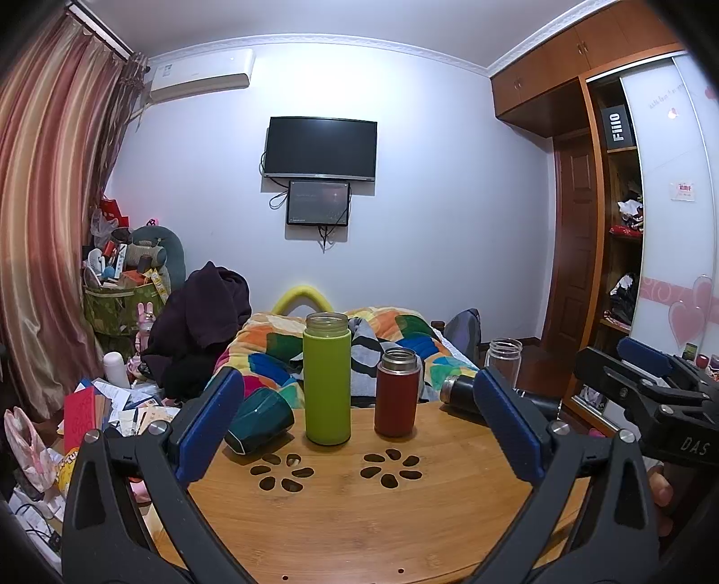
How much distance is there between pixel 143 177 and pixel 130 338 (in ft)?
3.933

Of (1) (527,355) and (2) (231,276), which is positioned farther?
(1) (527,355)

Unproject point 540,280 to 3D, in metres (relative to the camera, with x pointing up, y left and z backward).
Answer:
(0.096, -1.713, -2.215)

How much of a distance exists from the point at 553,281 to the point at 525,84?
5.722 ft

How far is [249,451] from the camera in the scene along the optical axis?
0.919 feet

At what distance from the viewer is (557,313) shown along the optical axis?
6.746 feet

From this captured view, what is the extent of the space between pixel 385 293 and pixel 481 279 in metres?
0.812

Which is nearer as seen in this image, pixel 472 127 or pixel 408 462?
pixel 408 462

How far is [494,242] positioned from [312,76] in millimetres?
1925

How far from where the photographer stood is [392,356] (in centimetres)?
36.1

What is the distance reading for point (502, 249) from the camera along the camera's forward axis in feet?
6.816

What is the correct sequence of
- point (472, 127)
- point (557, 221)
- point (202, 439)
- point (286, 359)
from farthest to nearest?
point (557, 221)
point (472, 127)
point (286, 359)
point (202, 439)

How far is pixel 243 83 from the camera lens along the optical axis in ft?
4.788

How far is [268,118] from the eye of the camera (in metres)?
1.583

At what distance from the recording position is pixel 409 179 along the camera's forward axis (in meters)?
1.839

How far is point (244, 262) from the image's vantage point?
1761mm

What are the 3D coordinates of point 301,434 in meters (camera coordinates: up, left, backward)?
(-0.211, 0.086, -0.361)

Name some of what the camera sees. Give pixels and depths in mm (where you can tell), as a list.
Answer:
- wooden wardrobe [584,180]: 1618 mm
- air conditioner [200,77]
- dark television [320,148]: 1640 mm
- wooden bench [360,517]: 211 mm
- smaller screen [318,203]: 1711 mm
- pale wall [450,202]: 1924 mm
